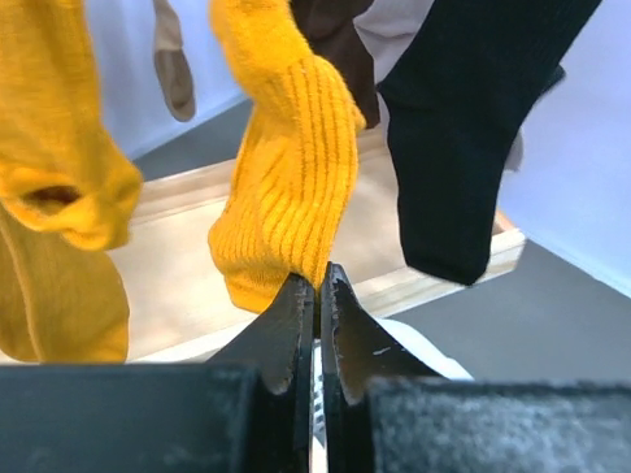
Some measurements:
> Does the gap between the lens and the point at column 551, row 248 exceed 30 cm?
Yes
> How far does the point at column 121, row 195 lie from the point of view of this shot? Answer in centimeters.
21.4 cm
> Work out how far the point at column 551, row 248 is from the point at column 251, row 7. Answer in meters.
0.547 m
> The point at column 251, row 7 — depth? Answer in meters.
0.107 m
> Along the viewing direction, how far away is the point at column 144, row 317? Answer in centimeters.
51.4 cm
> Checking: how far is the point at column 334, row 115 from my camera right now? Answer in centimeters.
11.6 cm
